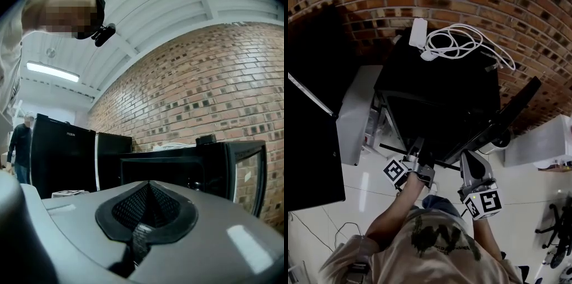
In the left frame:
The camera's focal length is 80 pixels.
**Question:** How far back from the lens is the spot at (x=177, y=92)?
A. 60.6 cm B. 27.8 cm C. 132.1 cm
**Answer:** A

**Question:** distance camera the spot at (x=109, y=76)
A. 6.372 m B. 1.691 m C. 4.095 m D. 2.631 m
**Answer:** B

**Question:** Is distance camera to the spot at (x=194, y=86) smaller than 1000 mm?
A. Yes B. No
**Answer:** A

